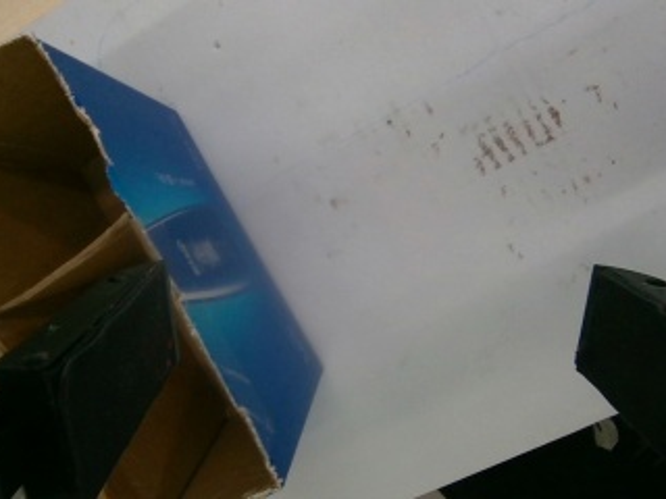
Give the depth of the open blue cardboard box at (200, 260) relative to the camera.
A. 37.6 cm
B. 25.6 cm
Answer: B.
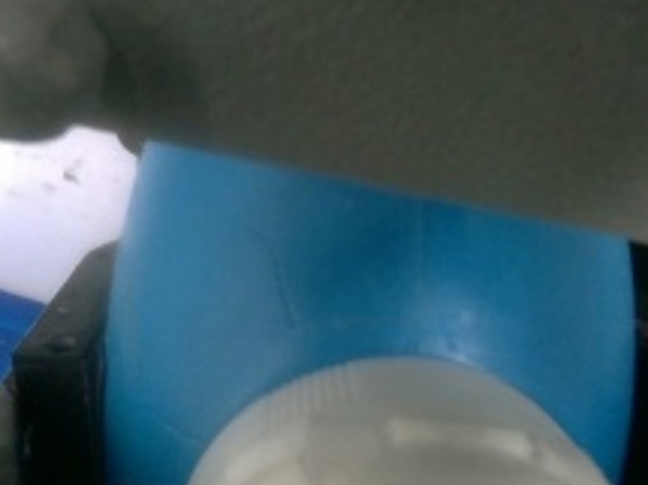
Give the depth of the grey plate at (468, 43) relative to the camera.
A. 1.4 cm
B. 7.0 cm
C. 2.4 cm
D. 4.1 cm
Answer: D.
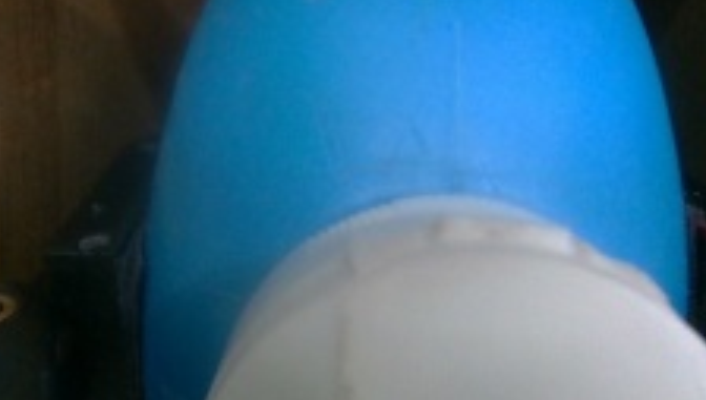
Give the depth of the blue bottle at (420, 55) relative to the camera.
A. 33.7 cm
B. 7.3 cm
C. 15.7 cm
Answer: B.
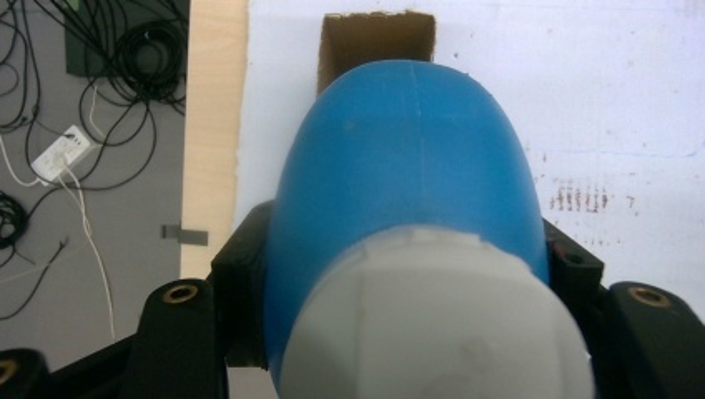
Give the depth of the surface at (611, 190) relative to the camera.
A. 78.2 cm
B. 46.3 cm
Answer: B.
